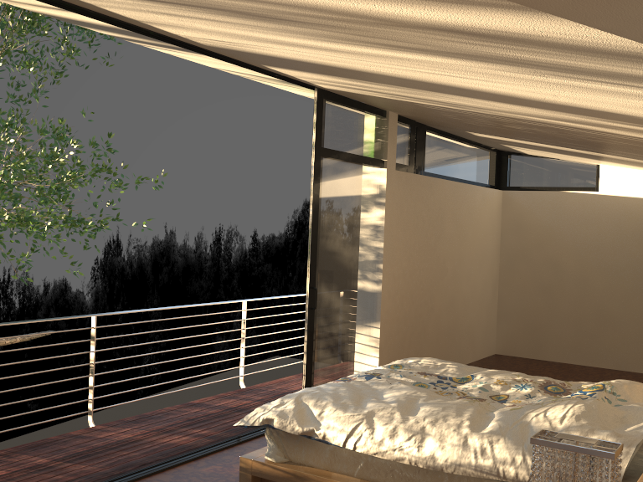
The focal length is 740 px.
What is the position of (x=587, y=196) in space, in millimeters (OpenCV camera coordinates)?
(3021, -509, 8329)

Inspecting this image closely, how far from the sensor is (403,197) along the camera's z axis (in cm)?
666

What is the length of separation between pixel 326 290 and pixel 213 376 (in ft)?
115

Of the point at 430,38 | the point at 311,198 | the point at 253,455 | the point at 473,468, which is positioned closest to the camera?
the point at 430,38

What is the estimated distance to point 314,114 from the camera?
216 inches

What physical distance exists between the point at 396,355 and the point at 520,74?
3.82 m

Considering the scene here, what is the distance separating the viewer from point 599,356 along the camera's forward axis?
8.25m

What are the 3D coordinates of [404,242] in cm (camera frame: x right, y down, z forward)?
(76, 1, 673)

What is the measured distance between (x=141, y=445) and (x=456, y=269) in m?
4.09

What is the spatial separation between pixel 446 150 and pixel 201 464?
442 centimetres

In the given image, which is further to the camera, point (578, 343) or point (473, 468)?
point (578, 343)

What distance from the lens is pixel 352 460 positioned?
11.5 ft

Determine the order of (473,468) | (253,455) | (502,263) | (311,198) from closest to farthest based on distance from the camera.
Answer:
(473,468) < (253,455) < (311,198) < (502,263)

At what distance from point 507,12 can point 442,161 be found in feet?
17.6

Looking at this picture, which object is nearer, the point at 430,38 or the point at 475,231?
the point at 430,38

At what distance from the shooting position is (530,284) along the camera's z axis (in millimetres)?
8680

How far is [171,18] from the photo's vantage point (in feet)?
11.6

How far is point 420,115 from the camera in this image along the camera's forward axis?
20.3 feet

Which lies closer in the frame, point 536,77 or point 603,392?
point 536,77

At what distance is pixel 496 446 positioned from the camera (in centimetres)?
315

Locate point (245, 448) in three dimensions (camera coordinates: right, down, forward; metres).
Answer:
(-0.49, 1.34, 4.81)

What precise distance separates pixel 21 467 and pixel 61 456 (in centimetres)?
26

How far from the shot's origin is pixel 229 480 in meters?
4.19
